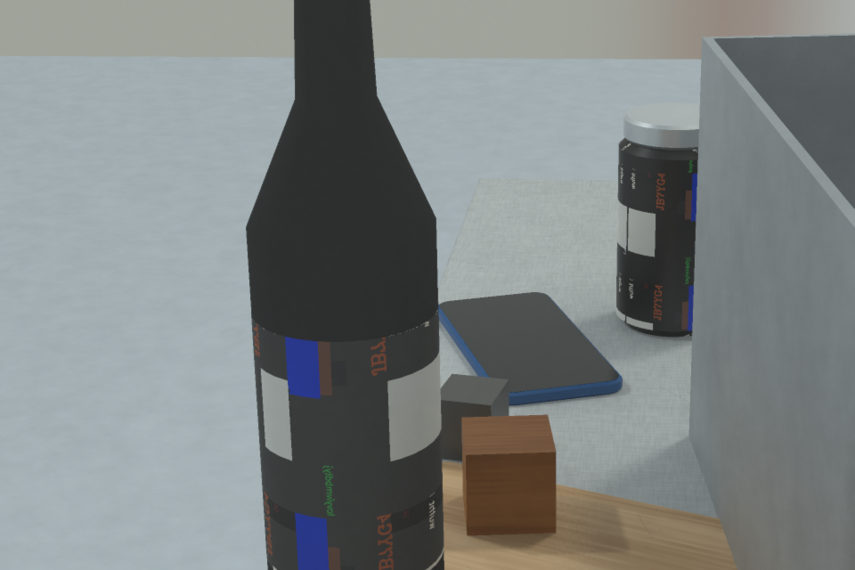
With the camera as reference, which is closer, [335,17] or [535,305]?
[335,17]

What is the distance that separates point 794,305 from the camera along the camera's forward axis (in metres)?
0.625

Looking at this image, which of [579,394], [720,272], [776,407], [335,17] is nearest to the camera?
[335,17]

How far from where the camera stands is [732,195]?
0.752 meters

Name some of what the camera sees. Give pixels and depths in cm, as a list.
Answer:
- block (508, 475): 78.7 cm
- jar (657, 218): 101.0 cm

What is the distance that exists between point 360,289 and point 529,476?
19.8cm

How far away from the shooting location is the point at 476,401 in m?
0.868

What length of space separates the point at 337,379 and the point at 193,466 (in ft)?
6.424

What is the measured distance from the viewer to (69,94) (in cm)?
498.6

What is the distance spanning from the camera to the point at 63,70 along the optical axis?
5313 mm

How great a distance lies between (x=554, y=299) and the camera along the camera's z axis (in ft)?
3.635

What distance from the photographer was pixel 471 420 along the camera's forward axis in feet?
2.688

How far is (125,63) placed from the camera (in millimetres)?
5394

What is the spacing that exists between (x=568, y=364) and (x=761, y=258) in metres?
0.302

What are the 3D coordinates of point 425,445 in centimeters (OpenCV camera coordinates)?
(-0.1, 6.5, 66.7)

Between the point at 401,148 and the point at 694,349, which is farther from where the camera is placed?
the point at 694,349

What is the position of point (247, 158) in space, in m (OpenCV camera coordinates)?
(-0.465, -0.327, 4.254)

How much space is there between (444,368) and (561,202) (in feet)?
1.152
